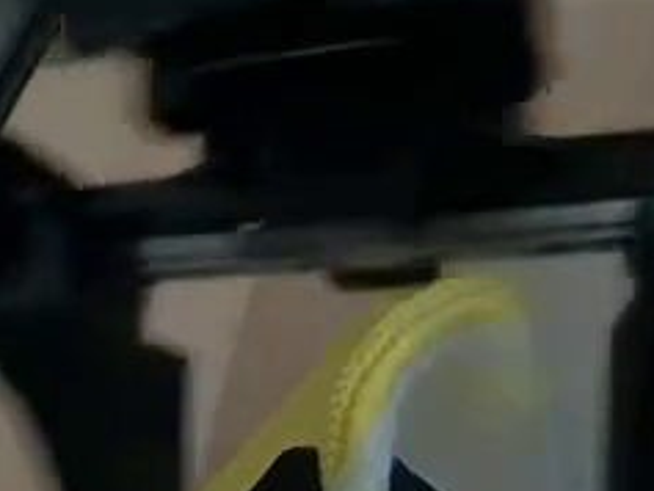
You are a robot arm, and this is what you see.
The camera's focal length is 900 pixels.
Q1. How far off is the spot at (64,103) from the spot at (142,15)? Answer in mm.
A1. 266 mm

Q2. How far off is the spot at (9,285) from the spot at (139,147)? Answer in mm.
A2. 195 mm

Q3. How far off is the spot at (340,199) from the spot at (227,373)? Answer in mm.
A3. 121 mm

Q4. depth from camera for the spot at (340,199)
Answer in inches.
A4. 5.7 in

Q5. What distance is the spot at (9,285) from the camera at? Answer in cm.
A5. 13.7 cm

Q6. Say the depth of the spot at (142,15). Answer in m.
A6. 0.100 m

